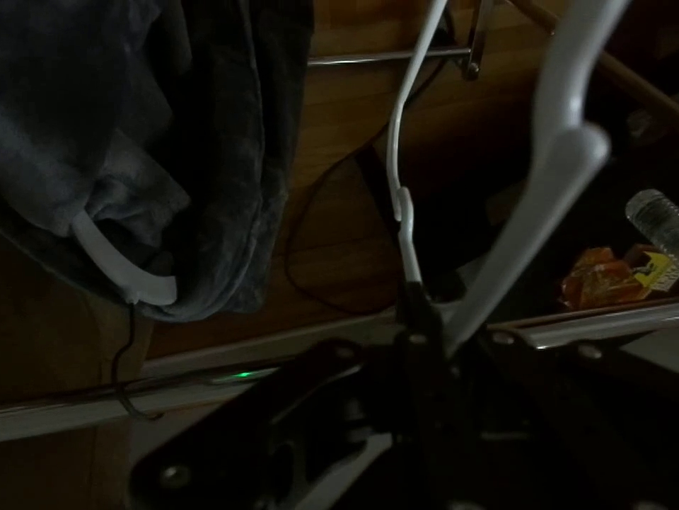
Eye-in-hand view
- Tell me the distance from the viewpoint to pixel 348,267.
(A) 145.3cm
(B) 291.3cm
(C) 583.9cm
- A
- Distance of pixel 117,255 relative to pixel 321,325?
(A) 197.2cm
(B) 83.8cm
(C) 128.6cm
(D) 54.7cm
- C
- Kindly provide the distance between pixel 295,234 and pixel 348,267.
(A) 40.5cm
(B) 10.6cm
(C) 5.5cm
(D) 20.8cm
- D
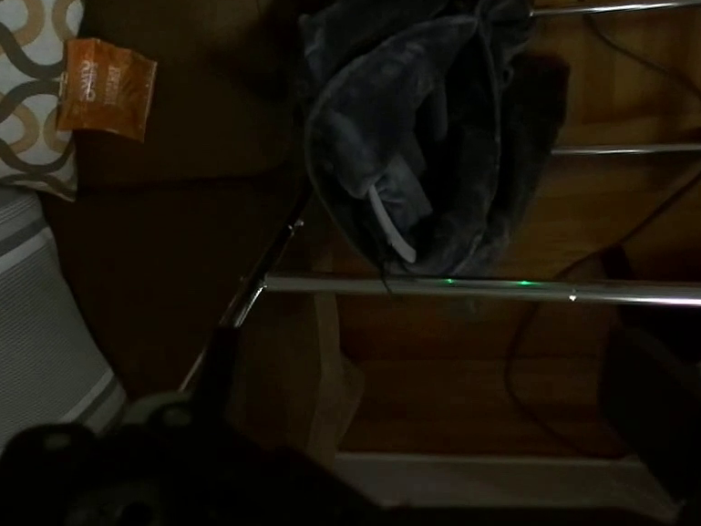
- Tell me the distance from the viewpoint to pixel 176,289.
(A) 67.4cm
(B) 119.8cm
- B
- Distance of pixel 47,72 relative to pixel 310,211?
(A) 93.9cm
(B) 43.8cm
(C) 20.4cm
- B
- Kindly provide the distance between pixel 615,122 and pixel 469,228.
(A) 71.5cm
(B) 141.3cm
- A
